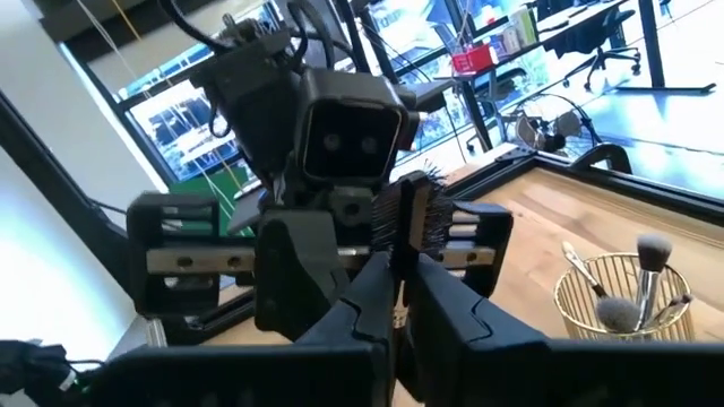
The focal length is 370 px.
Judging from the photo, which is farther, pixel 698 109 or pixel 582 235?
pixel 698 109

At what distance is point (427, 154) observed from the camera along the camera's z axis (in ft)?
10.75

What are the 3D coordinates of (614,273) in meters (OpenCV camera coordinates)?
(0.186, 0.053, 0.276)

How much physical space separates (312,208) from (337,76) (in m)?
0.07

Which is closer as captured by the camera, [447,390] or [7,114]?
[447,390]

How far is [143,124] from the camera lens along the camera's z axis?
3.16m

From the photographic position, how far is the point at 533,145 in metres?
1.98

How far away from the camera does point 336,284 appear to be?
0.14m

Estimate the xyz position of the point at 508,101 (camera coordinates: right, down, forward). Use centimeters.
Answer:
(110.5, -81.3, 290.6)

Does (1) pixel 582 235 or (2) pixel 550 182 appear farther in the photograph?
(2) pixel 550 182

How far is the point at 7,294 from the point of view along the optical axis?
210.7 cm

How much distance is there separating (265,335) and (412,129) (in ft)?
1.68

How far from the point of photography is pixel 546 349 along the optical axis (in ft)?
0.12

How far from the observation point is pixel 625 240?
1.403 ft

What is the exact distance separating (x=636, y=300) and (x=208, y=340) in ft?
2.11

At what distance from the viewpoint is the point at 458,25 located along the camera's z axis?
3287mm

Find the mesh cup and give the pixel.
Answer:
(622,300)

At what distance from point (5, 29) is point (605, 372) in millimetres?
3909
